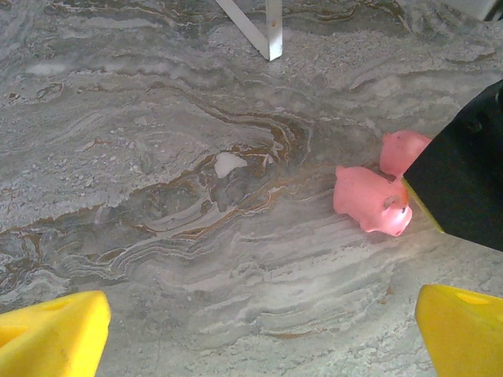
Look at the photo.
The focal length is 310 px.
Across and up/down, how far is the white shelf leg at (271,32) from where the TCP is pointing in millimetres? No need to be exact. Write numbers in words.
right: eight millimetres / up: seventy-eight millimetres

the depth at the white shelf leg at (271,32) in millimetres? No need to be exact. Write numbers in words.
two hundred seventeen millimetres

